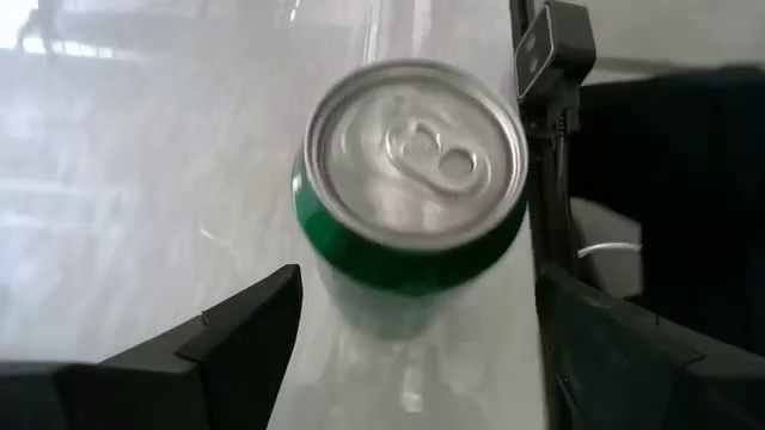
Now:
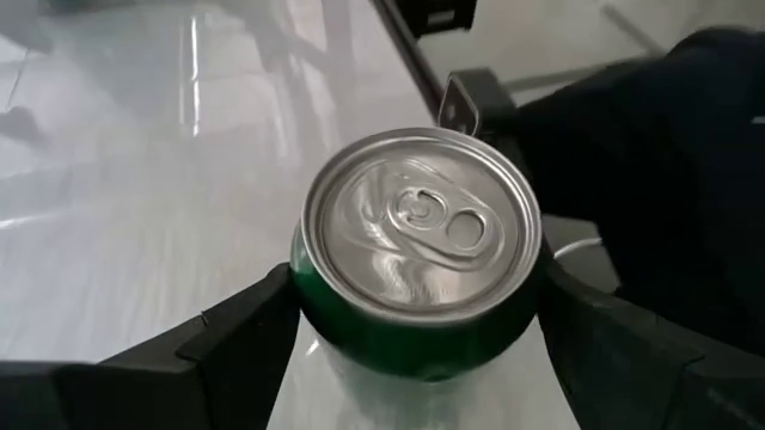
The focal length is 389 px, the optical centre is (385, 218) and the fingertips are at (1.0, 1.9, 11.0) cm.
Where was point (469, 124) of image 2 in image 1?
[541, 59]
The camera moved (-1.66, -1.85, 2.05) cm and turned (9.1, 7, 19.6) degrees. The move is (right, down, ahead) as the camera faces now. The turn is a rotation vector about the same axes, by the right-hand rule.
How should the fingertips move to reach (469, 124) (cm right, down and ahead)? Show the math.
Same point in image 1: (541, 59)
Lens distortion: small
With the camera's turn undone = (541, 59) rotated by (-9.1, -7, -19.6) degrees = (436, 99)
Shift in x = 436 - 469 = -33 px
Pixels from centre = 436 - 385 = 51 px
Depth = (focal length · move right - pixels from centre · move ahead) / shift = (389 · (-1.66) - 51 · 2.05) / (-33) = (-645.74 - 104.55) / (-33) = -750.29 / (-33) = 22.7 cm
Right of the camera = (x - centre x) · depth / focal length = (469 - 385) · 22.7 / 389 = 4.9 cm
Down from the camera = (y - centre y) · depth / focal length = (124 - 218) · 22.7 / 389 = -5.5 cm
Offset = (right, down, depth) - fingertips = (4.9, -5.5, 22.7) - (1.0, 1.9, 11.0) = (3.9, -7.4, 11.7) cm
Between the fingers? no
